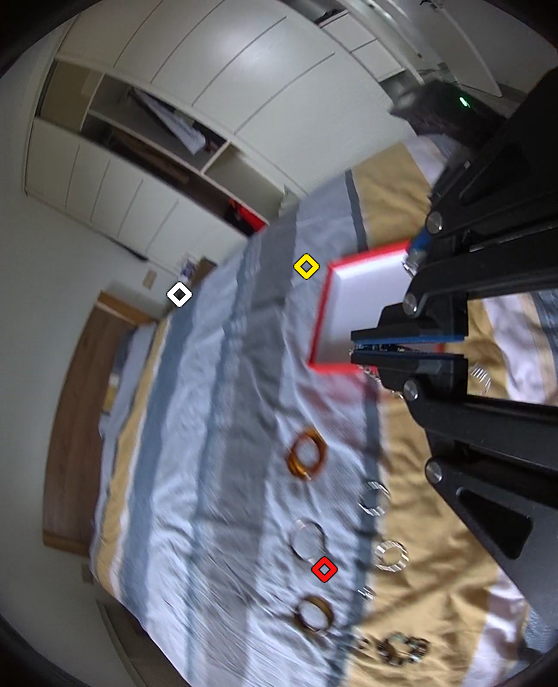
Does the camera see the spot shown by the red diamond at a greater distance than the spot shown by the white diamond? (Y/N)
N
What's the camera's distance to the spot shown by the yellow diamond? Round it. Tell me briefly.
Depth: 59 cm.
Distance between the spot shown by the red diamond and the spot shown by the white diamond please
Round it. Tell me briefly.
Looks like 201 cm.
